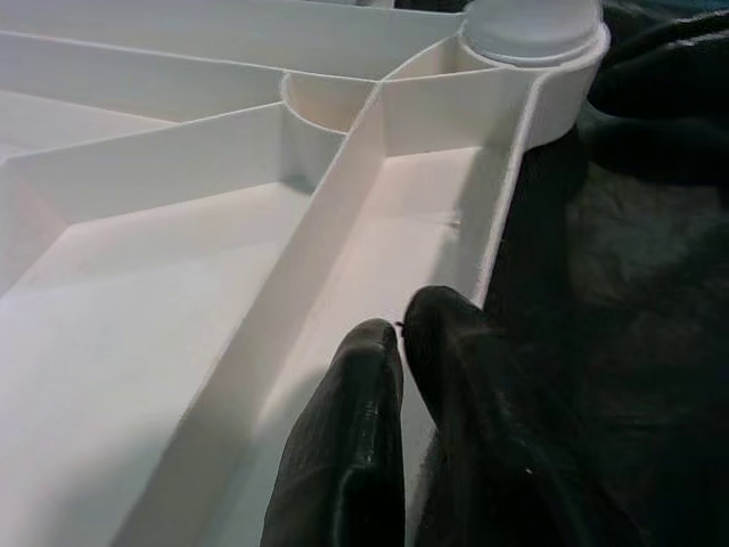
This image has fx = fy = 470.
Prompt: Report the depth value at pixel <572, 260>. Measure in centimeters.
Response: 16.3 cm

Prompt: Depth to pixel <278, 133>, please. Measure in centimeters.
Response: 19.3 cm

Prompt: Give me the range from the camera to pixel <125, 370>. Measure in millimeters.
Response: 148 mm

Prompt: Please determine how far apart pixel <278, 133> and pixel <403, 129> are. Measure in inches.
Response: 2.1 in

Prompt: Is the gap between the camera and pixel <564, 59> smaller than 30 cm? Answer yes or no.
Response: yes

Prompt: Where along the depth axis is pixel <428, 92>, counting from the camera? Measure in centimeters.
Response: 18.7 cm

